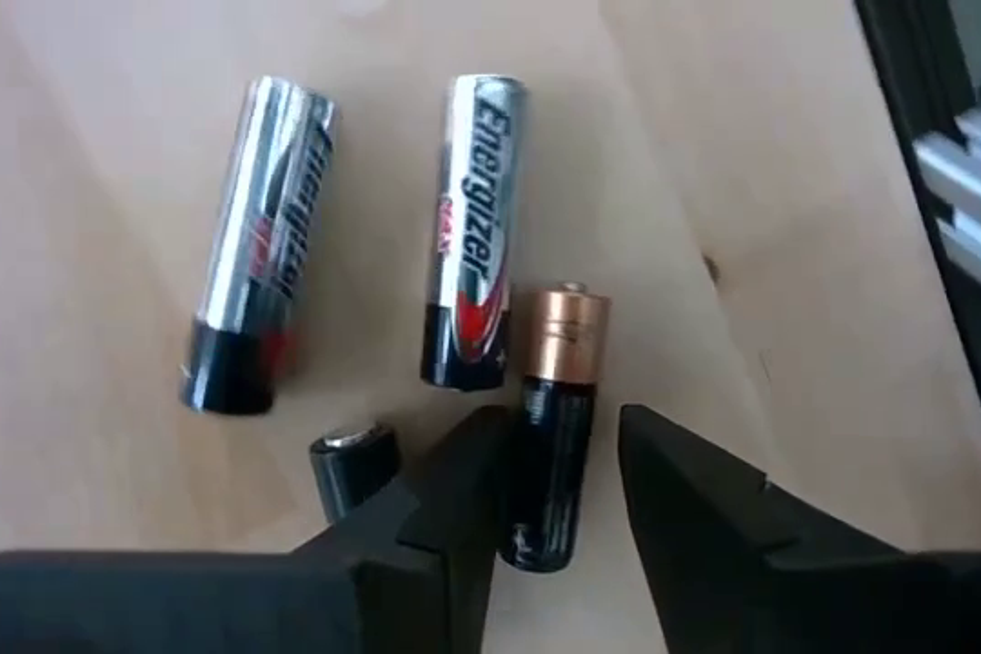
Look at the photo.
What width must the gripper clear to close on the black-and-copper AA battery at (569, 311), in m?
0.011 metres.
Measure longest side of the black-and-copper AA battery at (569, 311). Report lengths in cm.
4.8 centimetres.
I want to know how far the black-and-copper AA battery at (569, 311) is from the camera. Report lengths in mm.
95 millimetres.
